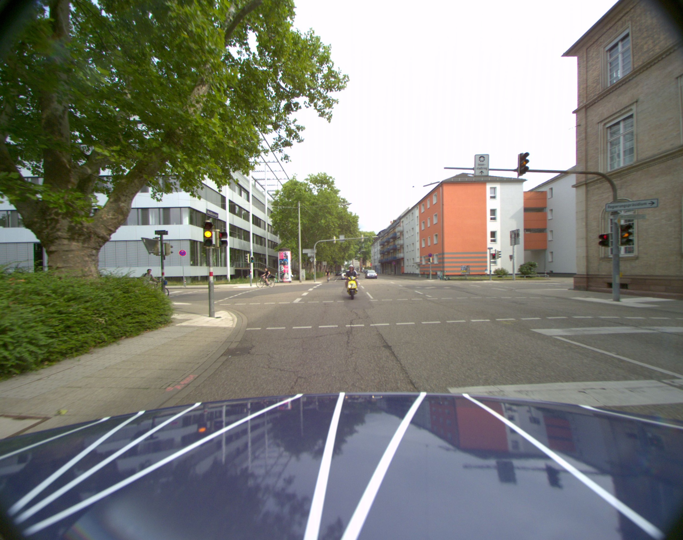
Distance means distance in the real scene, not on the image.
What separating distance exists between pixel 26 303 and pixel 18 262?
132ft

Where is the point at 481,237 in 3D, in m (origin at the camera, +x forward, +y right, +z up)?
(30.04, 17.37, 4.33)

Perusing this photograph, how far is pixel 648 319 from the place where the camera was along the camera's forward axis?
6855 mm

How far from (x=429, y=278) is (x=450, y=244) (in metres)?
6.16

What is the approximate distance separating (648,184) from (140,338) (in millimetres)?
19486

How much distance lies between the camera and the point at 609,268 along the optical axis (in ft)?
39.6

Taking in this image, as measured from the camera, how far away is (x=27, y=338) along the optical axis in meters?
3.51

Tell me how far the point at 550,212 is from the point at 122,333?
42.1m

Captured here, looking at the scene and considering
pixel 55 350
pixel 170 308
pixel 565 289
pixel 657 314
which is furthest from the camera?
pixel 565 289

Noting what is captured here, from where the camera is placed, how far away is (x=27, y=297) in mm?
3906

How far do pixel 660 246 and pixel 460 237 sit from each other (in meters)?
20.3

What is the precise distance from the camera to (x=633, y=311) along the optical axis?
8.54 metres

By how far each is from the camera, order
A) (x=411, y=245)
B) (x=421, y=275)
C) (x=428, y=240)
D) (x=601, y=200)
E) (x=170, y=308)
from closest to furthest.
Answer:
(x=170, y=308), (x=601, y=200), (x=428, y=240), (x=421, y=275), (x=411, y=245)

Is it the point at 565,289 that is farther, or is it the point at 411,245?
the point at 411,245

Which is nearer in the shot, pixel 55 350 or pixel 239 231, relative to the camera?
pixel 55 350

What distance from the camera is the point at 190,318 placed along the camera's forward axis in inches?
330

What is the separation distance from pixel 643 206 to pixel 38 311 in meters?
17.9

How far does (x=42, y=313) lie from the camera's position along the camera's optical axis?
392cm

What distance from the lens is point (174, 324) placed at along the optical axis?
24.3 feet

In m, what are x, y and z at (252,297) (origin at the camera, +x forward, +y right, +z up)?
(14.34, -5.43, -1.50)

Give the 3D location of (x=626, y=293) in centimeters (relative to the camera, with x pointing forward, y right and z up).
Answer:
(1125, 1329, -95)

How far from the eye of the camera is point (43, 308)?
3985 mm

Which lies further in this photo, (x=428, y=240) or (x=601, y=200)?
(x=428, y=240)
